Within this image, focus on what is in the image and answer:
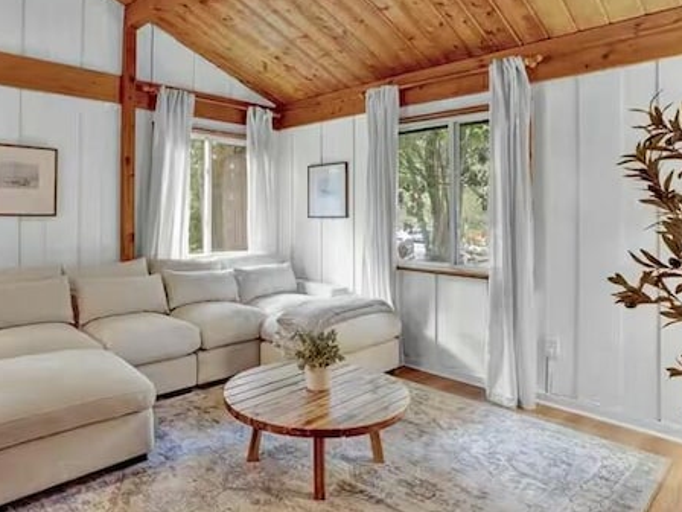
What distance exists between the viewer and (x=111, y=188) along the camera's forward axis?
14.2 feet

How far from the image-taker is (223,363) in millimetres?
3901

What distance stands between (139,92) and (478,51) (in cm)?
280

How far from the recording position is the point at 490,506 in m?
2.40

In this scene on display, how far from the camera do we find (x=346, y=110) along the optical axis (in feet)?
16.0

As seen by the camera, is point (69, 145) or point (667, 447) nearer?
point (667, 447)

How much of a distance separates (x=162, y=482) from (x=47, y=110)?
299 cm

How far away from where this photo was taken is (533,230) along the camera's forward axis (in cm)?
370

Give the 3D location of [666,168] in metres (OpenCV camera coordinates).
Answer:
(1.93, -0.53, 3.26)

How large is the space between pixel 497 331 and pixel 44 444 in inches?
111

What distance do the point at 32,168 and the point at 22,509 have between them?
259 centimetres

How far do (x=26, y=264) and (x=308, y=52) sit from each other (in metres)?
2.83

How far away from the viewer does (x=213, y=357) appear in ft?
12.6

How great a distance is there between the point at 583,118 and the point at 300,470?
9.06ft

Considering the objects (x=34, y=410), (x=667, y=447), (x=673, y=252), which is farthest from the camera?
(x=667, y=447)

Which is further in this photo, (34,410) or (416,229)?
(416,229)

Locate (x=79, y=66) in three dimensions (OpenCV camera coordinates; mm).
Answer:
(-2094, -1519, 4054)

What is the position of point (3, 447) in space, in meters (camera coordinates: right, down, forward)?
(-1.41, 0.80, 2.13)

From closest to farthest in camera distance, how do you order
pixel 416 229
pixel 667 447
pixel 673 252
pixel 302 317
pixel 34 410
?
pixel 673 252 < pixel 34 410 < pixel 667 447 < pixel 302 317 < pixel 416 229

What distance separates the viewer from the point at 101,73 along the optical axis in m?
4.18

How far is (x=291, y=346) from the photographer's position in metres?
2.89

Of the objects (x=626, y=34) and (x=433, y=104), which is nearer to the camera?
(x=626, y=34)

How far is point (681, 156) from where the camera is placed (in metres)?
0.95
